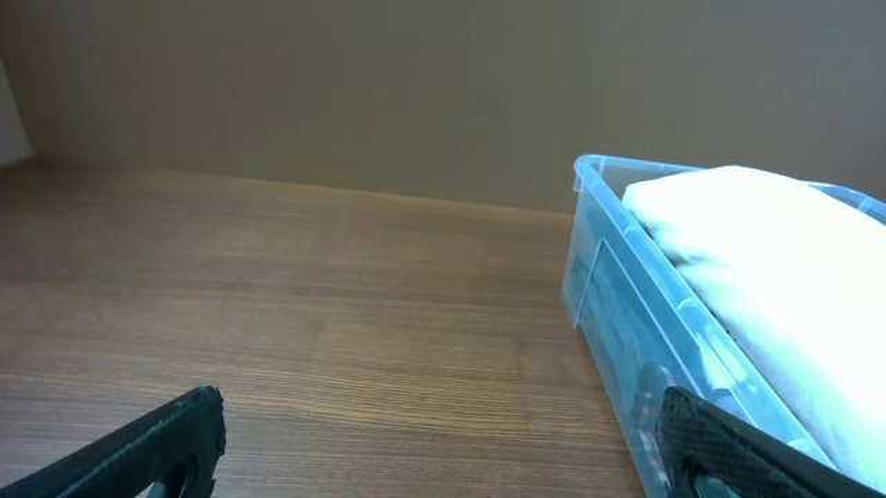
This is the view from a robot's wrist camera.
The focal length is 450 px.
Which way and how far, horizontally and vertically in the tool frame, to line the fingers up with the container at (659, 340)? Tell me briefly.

You'd move 11.7cm right and 7.9cm down.

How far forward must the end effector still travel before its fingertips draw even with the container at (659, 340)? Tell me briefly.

12.7cm in the pointing direction.

